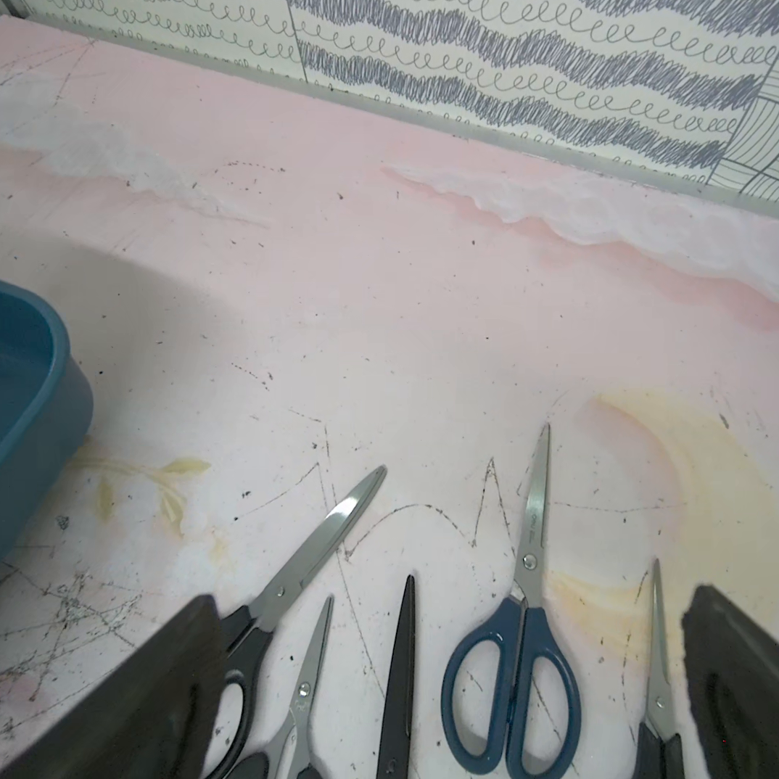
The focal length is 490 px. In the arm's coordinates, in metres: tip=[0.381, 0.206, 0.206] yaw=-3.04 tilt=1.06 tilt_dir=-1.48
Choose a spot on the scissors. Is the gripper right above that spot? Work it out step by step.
Scissors: at (520, 632)
Going straight down, the gripper lands at: (440, 664)
Offset right in the image: about 0.041 m
Offset up in the image: about 0.013 m
Image right, in the arm's axes = (cos(yaw), sin(yaw)) = (cos(-3.04), sin(-3.04)) = (-0.995, -0.101)
Image up, in the arm's axes = (-sin(yaw), cos(yaw)) = (0.101, -0.995)
Move = offset right * image right + offset up * image up = 0.041 * (-0.995, -0.101) + 0.013 * (0.101, -0.995) = (-0.039, -0.017) m
Target = tip + move = (0.381, 0.206) + (-0.039, -0.017) = (0.342, 0.189) m
Distance to move = sqrt((-0.039)^2 + (-0.017)^2) = 0.043 m
Lined up (within 0.02 m)? 0.043 >= 0.02, so no
